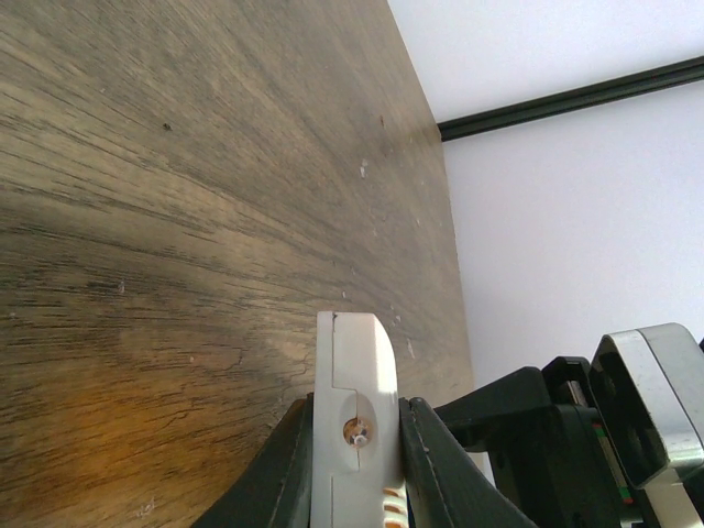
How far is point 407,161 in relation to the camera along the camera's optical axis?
18.31 inches

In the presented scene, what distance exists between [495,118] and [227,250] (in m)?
0.789

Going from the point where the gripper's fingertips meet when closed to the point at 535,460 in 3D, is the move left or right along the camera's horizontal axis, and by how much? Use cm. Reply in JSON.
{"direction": "right", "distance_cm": 7.7}

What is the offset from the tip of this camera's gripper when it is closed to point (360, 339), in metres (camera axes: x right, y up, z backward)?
(0.000, 0.020, 0.006)

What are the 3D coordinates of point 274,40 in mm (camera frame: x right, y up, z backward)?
(-38, 106, -199)

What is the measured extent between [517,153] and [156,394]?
2.714 ft

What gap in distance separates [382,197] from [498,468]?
0.206 meters

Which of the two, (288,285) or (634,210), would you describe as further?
(634,210)

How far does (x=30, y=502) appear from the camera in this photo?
2.97 inches

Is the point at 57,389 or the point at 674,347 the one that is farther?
the point at 674,347

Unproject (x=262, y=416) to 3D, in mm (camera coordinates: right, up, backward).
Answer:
(-32, -50, -145)

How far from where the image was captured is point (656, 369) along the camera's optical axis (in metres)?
0.130

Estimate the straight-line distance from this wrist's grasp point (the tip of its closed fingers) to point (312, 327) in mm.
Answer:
99

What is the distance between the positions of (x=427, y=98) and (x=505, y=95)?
144 mm

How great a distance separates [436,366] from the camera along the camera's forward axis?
438mm

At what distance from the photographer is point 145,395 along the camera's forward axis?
0.333 feet

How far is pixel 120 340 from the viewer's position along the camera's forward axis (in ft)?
0.320

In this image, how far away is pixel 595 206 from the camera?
74.3 centimetres

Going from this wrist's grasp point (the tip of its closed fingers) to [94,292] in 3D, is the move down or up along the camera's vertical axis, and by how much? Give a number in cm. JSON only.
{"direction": "up", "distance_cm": 2.9}

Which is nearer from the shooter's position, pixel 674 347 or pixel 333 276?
pixel 674 347

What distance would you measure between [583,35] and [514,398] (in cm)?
67.2

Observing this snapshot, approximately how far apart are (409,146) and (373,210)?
21.2 cm

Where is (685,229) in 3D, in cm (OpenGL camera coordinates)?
(53.3, 6.2, -68.9)

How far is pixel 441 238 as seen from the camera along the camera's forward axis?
62.6 cm

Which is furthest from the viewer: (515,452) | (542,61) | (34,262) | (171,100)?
(542,61)

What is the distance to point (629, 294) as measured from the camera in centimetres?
69.8

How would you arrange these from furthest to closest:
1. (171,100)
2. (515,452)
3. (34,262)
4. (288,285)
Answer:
(515,452), (288,285), (171,100), (34,262)
